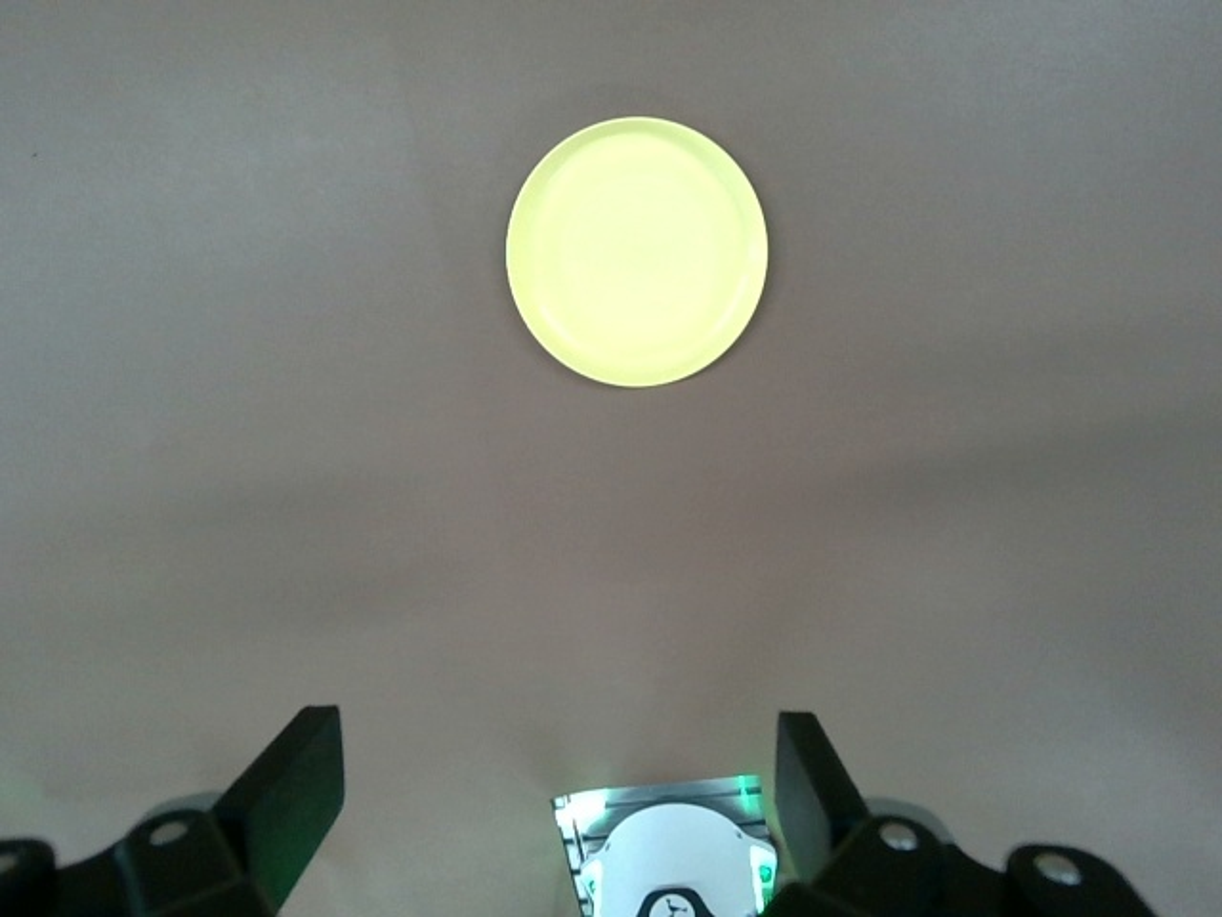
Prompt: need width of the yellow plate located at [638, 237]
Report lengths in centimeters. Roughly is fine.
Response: 18 cm

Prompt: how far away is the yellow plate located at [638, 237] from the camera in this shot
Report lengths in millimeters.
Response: 531 mm

